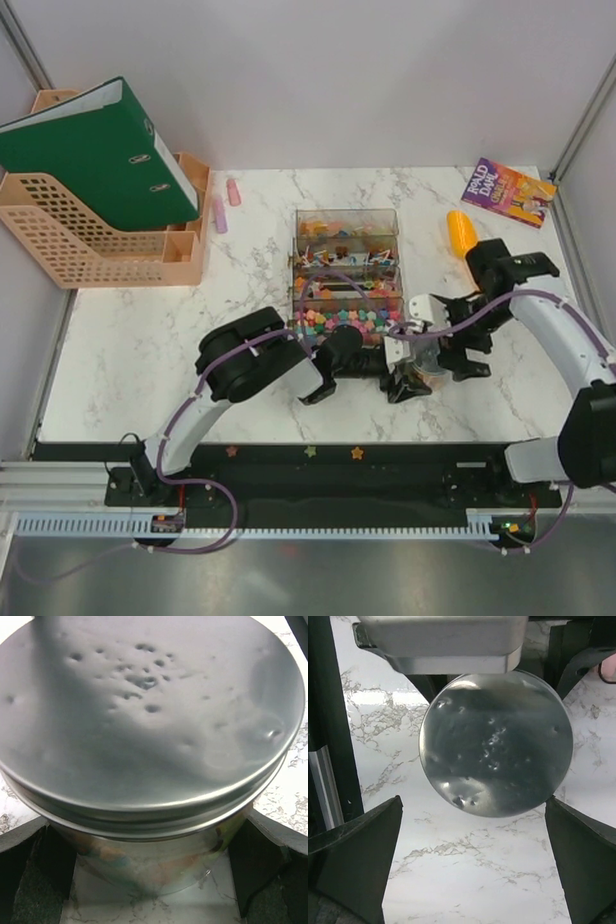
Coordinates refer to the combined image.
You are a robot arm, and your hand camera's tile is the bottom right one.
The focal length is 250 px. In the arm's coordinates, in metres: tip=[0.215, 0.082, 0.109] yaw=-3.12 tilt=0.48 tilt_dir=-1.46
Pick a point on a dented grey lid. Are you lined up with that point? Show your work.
Dented grey lid: pixel (496, 748)
Going straight down, the gripper lands at: (472, 805)
Gap right in the image ≈ 0.013 m
Gap up in the image ≈ 0.036 m
Image right, in the arm's axes = (cos(yaw), sin(yaw)) = (cos(-3.12), sin(-3.12)) = (-1.000, -0.022)
Image up, in the arm's axes = (-sin(yaw), cos(yaw)) = (0.022, -1.000)
Move = gap right × image right + gap up × image up = 0.013 × (-1.000, -0.022) + 0.036 × (0.022, -1.000) = (-0.012, -0.036) m
Target = tip + move = (0.215, 0.082) + (-0.012, -0.036) = (0.203, 0.046) m
Length of the move = √((-0.012)² + (-0.036)²) = 0.038 m
Lined up (within 0.02 m)? 0.038 ≥ 0.02, so no
